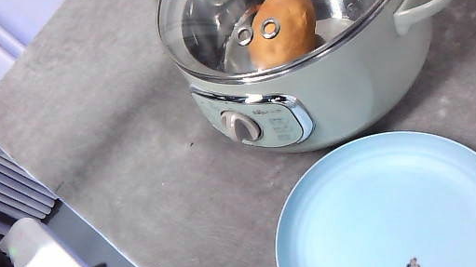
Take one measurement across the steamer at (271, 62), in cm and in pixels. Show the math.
True size ≈ 22.9 cm
Edges: (175, 62), (424, 62)
Size in the image = 424 − 175 = 249 px
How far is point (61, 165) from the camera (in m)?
0.59
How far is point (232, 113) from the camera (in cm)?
37.6
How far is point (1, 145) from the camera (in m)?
0.67
